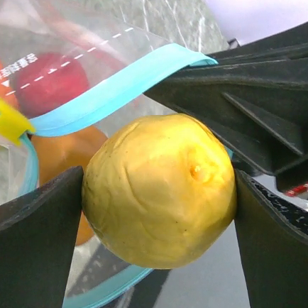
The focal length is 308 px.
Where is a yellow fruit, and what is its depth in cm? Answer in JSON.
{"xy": [160, 191], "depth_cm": 11.5}
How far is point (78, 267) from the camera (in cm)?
34.9
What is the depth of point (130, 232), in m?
0.117
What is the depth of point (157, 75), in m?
0.127
